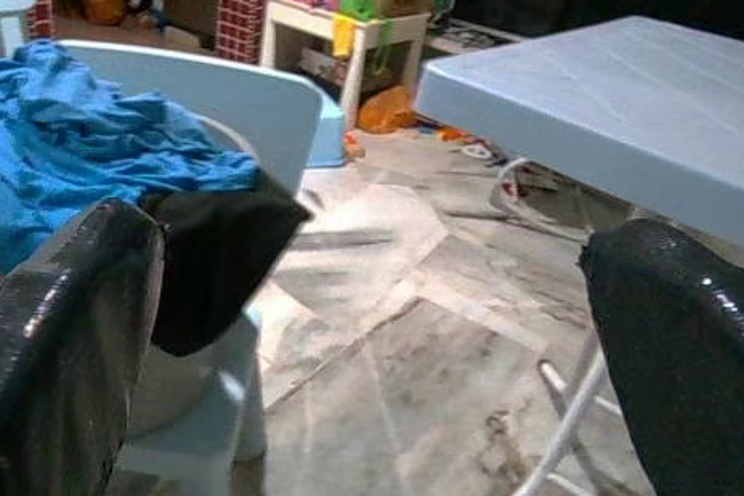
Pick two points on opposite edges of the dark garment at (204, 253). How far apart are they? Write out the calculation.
Real size ~ 12.8 cm
Endpoints: (142, 205), (254, 292)
Apparent size = sqrt((254 - 142)**2 + (292 - 205)**2) = 142 px
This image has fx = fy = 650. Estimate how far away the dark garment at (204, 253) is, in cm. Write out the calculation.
Distance from the camera = focal length * real size / apparent size = 650 * 12.8 / 142 = 58.6 cm
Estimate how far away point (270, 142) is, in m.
0.872
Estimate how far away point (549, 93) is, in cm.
55.7
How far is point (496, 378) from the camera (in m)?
1.359
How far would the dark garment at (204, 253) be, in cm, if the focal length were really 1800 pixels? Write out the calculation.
Distance from the camera = focal length * real size / apparent size = 1800 * 12.8 / 142 = 162.3 cm
